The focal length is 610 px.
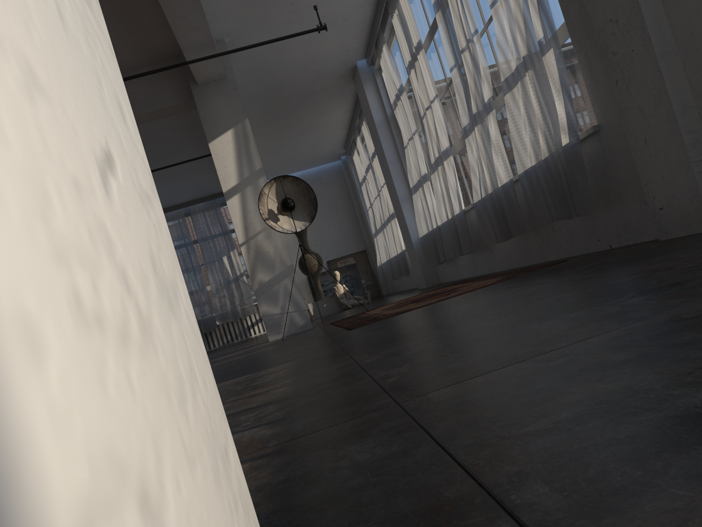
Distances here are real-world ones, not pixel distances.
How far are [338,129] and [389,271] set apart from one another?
345 cm

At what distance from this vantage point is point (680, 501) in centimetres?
49

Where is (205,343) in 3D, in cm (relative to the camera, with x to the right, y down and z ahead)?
(-453, 176, 1605)

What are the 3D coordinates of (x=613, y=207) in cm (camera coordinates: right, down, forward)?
(168, -49, 431)

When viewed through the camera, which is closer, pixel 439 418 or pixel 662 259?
pixel 439 418

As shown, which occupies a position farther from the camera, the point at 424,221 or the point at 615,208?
the point at 424,221

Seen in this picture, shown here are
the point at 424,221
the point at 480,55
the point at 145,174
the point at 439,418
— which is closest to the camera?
the point at 145,174

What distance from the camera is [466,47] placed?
5965 mm

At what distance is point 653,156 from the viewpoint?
3.50m

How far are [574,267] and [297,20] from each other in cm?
595

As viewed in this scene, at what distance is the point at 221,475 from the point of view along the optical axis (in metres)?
0.22

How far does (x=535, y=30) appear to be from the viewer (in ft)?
14.5

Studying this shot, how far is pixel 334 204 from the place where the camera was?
17.0 m

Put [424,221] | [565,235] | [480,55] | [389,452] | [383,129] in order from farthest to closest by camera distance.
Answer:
[383,129] > [424,221] > [480,55] > [565,235] > [389,452]

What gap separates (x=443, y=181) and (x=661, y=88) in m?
4.43

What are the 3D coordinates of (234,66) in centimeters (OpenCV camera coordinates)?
(-209, -308, 891)

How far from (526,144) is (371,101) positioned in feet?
18.8

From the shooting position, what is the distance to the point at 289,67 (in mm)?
9552

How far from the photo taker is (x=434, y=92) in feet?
24.2

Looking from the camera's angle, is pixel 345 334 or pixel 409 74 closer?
pixel 345 334

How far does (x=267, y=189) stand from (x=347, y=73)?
4120 mm

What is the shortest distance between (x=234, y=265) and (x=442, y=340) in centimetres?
1476

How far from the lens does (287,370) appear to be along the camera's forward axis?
110 inches
